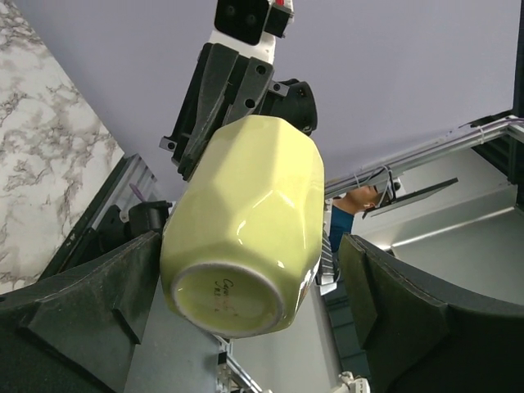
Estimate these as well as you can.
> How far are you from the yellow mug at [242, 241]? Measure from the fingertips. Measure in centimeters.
2.9
